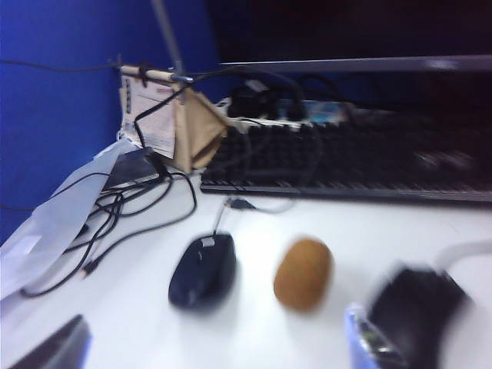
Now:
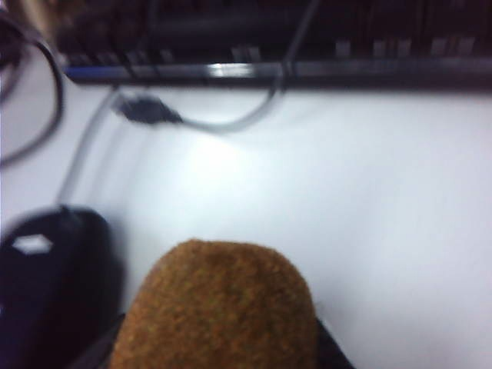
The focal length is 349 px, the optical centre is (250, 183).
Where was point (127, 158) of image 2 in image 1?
[231, 222]
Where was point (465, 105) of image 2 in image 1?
[365, 206]
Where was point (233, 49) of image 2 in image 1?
[277, 182]
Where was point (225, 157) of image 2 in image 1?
[274, 222]
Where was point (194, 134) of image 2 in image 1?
[260, 214]
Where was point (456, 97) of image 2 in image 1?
[362, 203]
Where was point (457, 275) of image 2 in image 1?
[355, 256]
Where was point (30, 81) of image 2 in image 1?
[176, 190]
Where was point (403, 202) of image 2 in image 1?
[340, 236]
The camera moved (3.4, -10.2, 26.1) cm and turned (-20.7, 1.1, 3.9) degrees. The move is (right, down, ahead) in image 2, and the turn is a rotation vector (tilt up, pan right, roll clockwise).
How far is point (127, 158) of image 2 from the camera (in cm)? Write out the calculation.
In image 1: (231, 222)
Lens distortion: small
Without the rotation = (231, 222) rotated by (20.7, -1.1, -3.9) degrees = (222, 95)
Parallax in x = 222 - 127 = 95 px
Pixels from centre = 222 - 250 = -28 px
Depth = (focal length * move right - pixels from centre * move ahead) / parallax = (349 * 3.4 - (-28) * 26.1) / 95 = (1186.6 - (-730.8)) / 95 = 1917.4 / 95 = 20.2 cm
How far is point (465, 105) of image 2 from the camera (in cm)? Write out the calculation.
In image 1: (365, 206)
Lens distortion: small
Without the rotation = (365, 206) rotated by (20.7, -1.1, -3.9) degrees = (360, 69)
Parallax in x = 360 - 465 = -105 px
Pixels from centre = 360 - 250 = 110 px
Depth = (focal length * move right - pixels from centre * move ahead) / parallax = (349 * 3.4 - 110 * 26.1) / (-105) = (1186.6 - 2871) / (-105) = -1684.4 / (-105) = 16.0 cm
